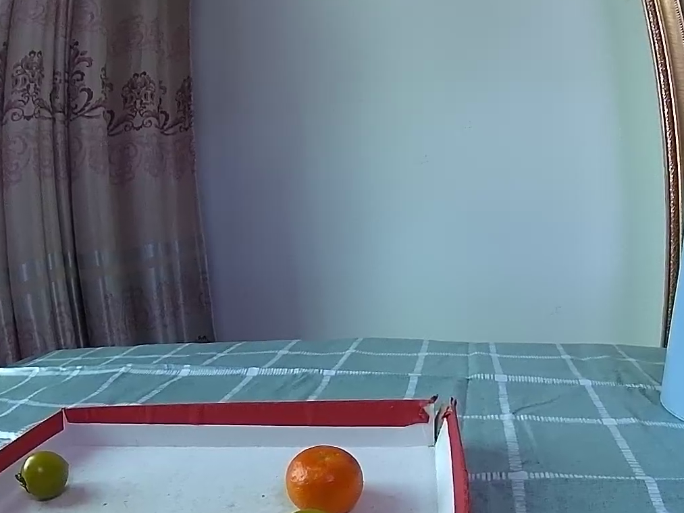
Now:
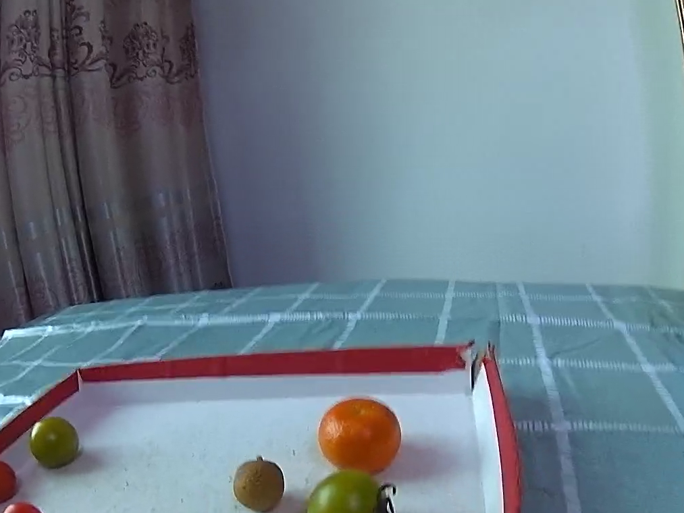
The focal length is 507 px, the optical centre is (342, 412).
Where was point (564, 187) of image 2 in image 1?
[541, 249]
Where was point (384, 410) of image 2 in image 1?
[348, 457]
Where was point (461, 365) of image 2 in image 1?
[424, 419]
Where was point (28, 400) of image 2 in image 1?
[13, 436]
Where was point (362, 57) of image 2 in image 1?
[350, 117]
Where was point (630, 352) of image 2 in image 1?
[593, 406]
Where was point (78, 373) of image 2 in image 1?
[63, 413]
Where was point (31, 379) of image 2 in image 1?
[17, 417]
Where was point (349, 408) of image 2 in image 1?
[315, 454]
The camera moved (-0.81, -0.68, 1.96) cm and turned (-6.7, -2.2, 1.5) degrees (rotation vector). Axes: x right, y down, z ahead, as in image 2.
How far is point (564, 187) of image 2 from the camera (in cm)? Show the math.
Match in image 1: (541, 249)
Lens distortion: too large to triangulate
Depth by eye ≈ 89.9 cm
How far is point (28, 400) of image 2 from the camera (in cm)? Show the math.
Match in image 1: (13, 436)
Lens distortion: too large to triangulate
Depth by eye ≈ 41.8 cm
